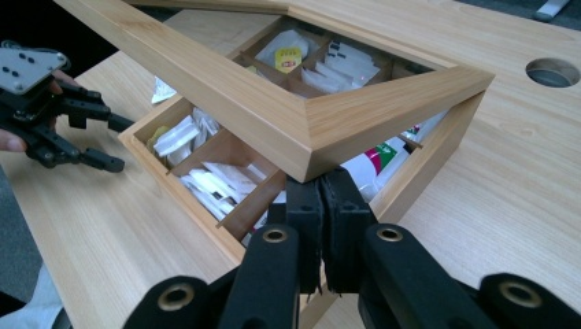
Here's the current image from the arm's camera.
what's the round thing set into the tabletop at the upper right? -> It looks like a round cable hole in the desk.
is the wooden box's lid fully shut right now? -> No, the lid is raised partway open.
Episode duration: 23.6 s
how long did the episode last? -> The episode lasted 23.6 s.
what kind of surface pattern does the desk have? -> It has a light wood grain pattern.
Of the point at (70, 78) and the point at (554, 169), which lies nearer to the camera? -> The point at (554, 169) is the nearer one.
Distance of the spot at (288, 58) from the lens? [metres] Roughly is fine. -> Looks like 0.32 m.
